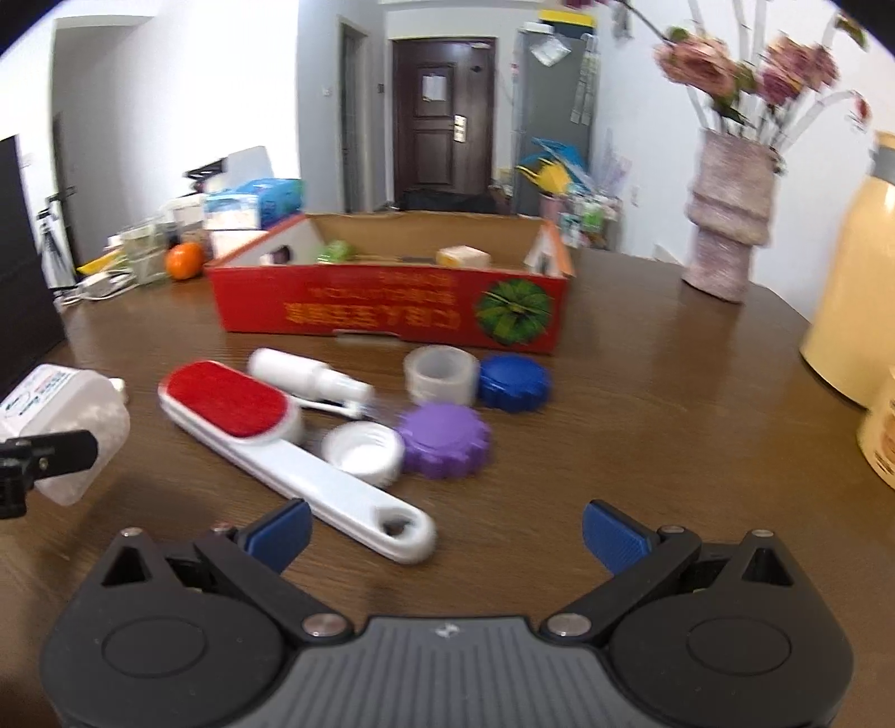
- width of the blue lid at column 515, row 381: 0.050 meters
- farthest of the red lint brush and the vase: the vase
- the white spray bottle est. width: 0.032 meters
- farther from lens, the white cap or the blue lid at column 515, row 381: the blue lid
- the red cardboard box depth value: 0.337 meters
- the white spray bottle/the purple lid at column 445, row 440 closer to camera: the purple lid
